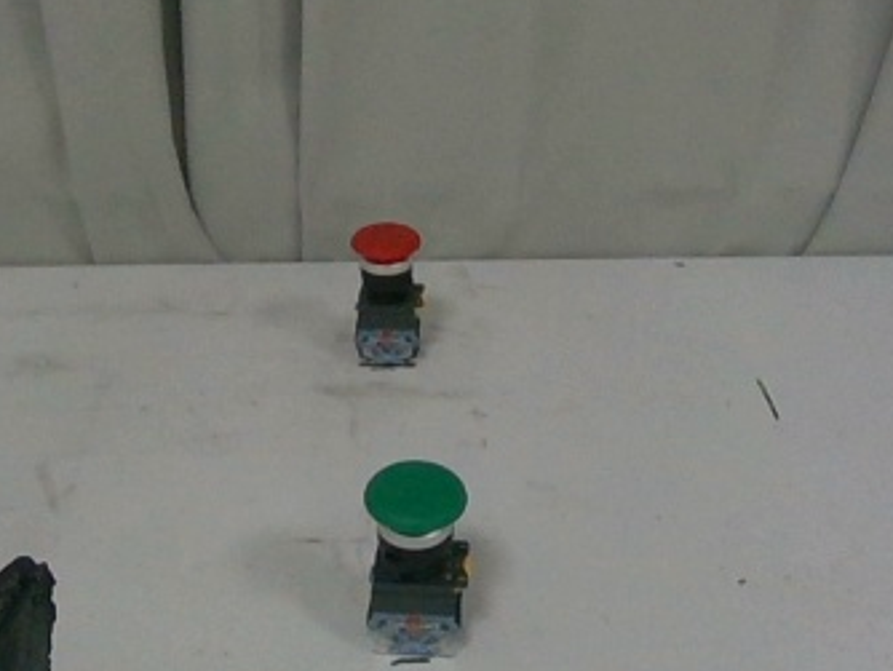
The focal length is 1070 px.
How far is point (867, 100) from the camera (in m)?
0.638
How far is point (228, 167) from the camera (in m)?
0.667
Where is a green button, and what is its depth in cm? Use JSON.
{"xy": [418, 498], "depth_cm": 39.2}
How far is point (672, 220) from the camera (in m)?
0.688
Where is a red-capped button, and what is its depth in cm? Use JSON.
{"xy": [389, 241], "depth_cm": 58.0}
